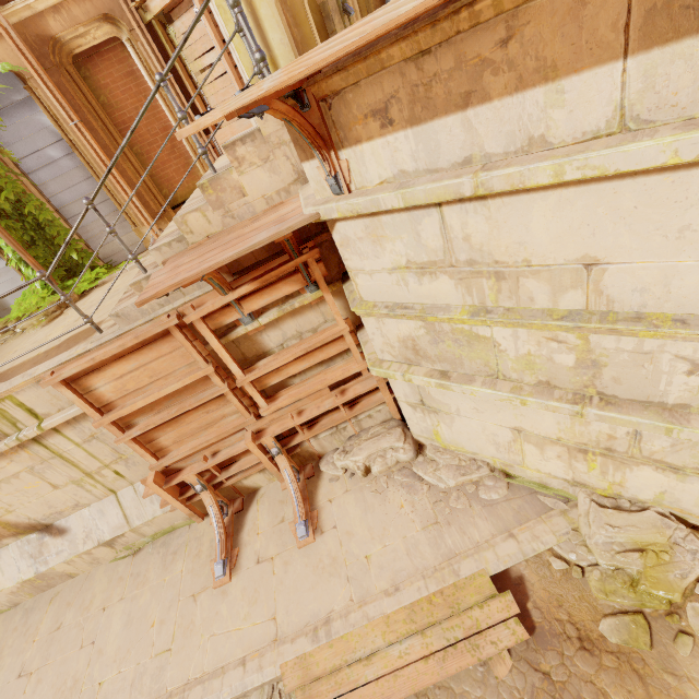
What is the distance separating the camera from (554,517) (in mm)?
4332

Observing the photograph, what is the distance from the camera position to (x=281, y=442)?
19.8ft

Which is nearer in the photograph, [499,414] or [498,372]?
[498,372]

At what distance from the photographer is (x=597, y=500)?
408 cm

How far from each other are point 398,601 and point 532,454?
8.00 feet

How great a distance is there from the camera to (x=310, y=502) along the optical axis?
580 centimetres

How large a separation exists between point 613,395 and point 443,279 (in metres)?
1.81

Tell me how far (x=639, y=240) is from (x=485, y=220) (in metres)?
0.99

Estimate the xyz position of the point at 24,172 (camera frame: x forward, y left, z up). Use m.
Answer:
(7.88, 7.33, 4.00)

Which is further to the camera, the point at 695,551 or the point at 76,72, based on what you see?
the point at 76,72

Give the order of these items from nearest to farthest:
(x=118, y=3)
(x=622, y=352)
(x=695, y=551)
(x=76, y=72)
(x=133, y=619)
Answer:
(x=622, y=352)
(x=695, y=551)
(x=133, y=619)
(x=118, y=3)
(x=76, y=72)

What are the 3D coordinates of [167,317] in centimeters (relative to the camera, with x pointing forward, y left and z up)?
(453, 236, 42)

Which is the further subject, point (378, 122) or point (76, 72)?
point (76, 72)

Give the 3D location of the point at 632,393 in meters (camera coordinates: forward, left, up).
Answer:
(2.97, -2.41, -0.38)

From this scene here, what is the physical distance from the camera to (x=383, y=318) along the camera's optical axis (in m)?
4.09

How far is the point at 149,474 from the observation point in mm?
5730

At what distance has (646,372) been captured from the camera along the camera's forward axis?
2781 millimetres

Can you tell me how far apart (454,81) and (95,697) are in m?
8.10

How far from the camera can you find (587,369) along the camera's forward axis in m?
3.06

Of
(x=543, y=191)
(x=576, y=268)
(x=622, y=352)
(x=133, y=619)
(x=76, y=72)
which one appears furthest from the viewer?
(x=76, y=72)

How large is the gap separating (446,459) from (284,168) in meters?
4.58

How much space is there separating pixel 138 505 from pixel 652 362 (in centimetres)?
749

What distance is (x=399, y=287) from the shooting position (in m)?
3.72
